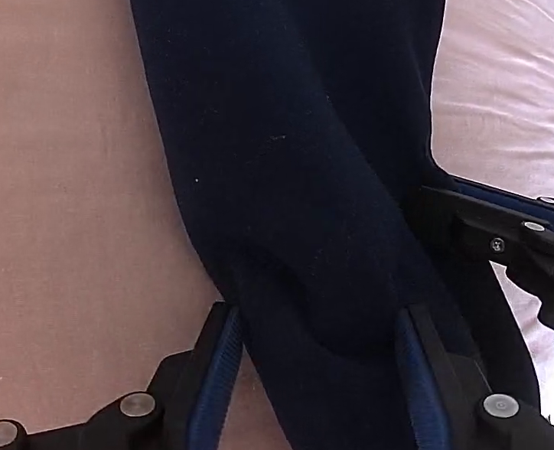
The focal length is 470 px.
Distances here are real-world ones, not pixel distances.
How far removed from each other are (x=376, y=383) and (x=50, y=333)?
0.091 meters

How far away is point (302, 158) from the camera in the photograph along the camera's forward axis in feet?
0.410

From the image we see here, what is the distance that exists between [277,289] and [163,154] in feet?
0.179

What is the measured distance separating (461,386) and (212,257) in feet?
0.265

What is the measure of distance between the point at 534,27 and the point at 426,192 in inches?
10.39

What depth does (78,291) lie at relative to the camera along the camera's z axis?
0.410 ft

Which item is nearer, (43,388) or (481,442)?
(481,442)

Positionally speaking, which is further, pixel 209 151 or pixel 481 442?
pixel 209 151

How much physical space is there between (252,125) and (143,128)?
3.8 centimetres

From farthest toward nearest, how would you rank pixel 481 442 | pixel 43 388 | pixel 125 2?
pixel 125 2 → pixel 43 388 → pixel 481 442

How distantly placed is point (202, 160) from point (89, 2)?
0.068 m

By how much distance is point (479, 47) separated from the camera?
0.845 ft

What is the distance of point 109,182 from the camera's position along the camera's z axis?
0.439 ft

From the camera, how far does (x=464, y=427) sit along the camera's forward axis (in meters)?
0.072

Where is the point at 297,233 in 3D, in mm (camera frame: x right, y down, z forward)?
(5, 2, 127)

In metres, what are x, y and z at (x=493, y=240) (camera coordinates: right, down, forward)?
(0.066, 0.006, 0.135)

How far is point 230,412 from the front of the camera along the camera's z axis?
146 mm

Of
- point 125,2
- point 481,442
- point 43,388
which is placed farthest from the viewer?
point 125,2

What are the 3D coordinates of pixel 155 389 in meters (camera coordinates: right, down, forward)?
(-0.024, 0.032, 0.086)

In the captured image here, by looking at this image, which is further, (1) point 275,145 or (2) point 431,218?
(2) point 431,218

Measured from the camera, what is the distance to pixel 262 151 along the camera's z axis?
12.7cm

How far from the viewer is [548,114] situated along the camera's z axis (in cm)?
29.9

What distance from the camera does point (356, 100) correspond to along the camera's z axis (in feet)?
0.533
